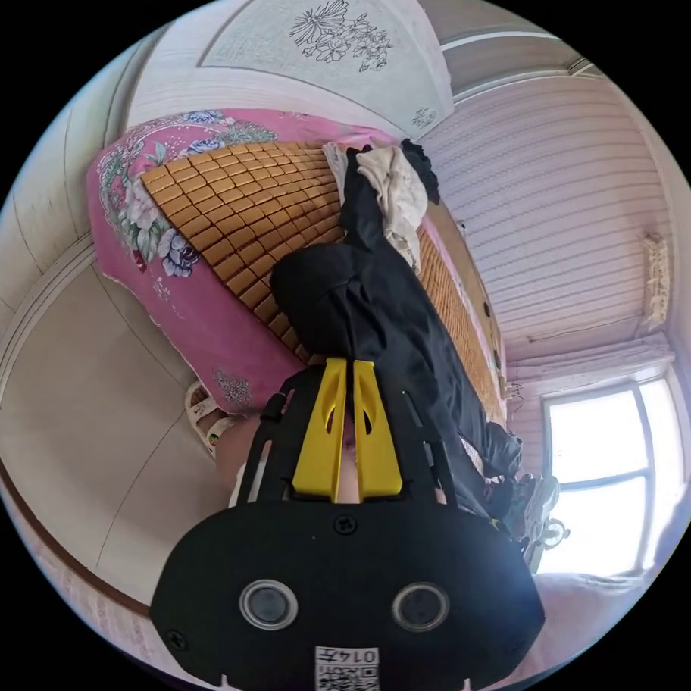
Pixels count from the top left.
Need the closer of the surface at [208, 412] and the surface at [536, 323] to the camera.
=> the surface at [208, 412]
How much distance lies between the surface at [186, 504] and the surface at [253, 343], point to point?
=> 27.0 inches
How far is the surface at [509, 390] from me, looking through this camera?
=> 57.3 inches
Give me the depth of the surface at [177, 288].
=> 8.7 inches
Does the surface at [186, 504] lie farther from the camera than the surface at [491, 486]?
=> no
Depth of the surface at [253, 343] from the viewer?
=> 10.3 inches
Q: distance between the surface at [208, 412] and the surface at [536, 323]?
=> 111.9 inches
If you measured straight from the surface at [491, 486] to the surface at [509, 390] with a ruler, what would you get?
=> 38.4 inches
